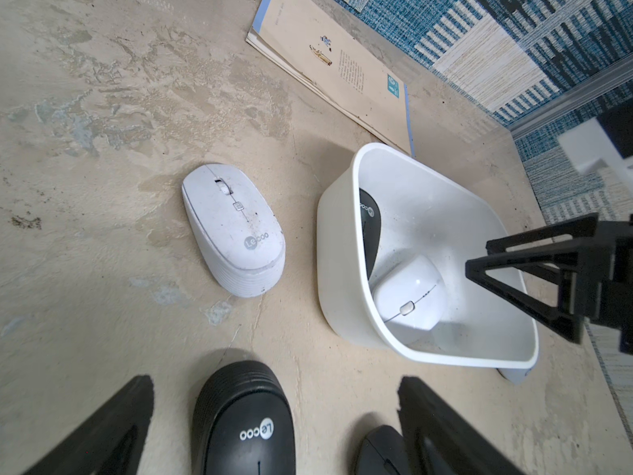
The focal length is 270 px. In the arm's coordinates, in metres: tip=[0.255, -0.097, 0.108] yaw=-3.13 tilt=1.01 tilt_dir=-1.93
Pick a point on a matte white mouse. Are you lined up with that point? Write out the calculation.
Matte white mouse: pixel (239, 235)
Spot straight below the gripper: (211, 382)
Offset right in the image ≈ 0.005 m
Offset up in the image ≈ 0.082 m
Image right, in the arm's axes = (cos(yaw), sin(yaw)) = (cos(-3.13), sin(-3.13)) = (-1.000, -0.012)
Image up, in the arm's axes = (-sin(yaw), cos(yaw)) = (0.012, -1.000)
Move = offset right × image right + offset up × image up = 0.005 × (-1.000, -0.012) + 0.082 × (0.012, -1.000) = (-0.004, -0.082) m
New position = tip + move = (0.255, -0.097) + (-0.004, -0.082) = (0.251, -0.179) m
Length of the move = √((-0.004)² + (-0.082)²) = 0.082 m
Lined up (within 0.02 m)? 0.082 ≥ 0.02, so no
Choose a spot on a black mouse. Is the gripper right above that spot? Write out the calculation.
Black mouse: pixel (241, 420)
Spot straight below the gripper: (211, 382)
Offset right in the image ≈ 0.014 m
Offset up in the image ≈ -0.017 m
Image right, in the arm's axes = (cos(yaw), sin(yaw)) = (cos(-3.13), sin(-3.13)) = (-1.000, -0.012)
Image up, in the arm's axes = (-sin(yaw), cos(yaw)) = (0.012, -1.000)
Move = offset right × image right + offset up × image up = 0.014 × (-1.000, -0.012) + (-0.017) × (0.012, -1.000) = (-0.014, 0.017) m
New position = tip + move = (0.255, -0.097) + (-0.014, 0.017) = (0.241, -0.080) m
Length of the move = √((-0.014)² + 0.017²) = 0.022 m
Lined up (within 0.02 m)? 0.022 ≥ 0.02, so no
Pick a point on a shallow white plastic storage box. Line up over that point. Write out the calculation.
Shallow white plastic storage box: pixel (438, 219)
Spot straight below the gripper: (211, 382)
Offset right in the image ≈ 0.256 m
Offset up in the image ≈ 0.160 m
Image right, in the arm's axes = (cos(yaw), sin(yaw)) = (cos(-3.13), sin(-3.13)) = (-1.000, -0.012)
Image up, in the arm's axes = (-sin(yaw), cos(yaw)) = (0.012, -1.000)
Move = offset right × image right + offset up × image up = 0.256 × (-1.000, -0.012) + 0.160 × (0.012, -1.000) = (-0.254, -0.163) m
New position = tip + move = (0.255, -0.097) + (-0.254, -0.163) = (0.001, -0.260) m
Length of the move = √((-0.254)² + (-0.163)²) = 0.302 m
Lined up to begin with (within 0.02 m)? 0.302 ≥ 0.02, so no
